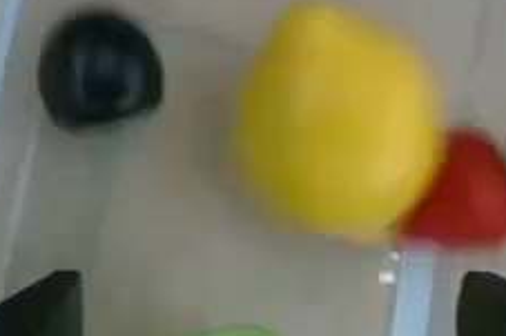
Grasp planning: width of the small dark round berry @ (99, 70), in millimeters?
25 millimeters.
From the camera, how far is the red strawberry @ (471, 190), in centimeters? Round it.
18 centimeters.
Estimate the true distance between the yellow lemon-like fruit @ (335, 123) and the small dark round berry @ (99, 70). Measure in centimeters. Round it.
5 centimeters.
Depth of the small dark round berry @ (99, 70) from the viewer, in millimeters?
143 millimeters.
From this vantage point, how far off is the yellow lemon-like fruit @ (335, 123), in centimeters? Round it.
15 centimeters.
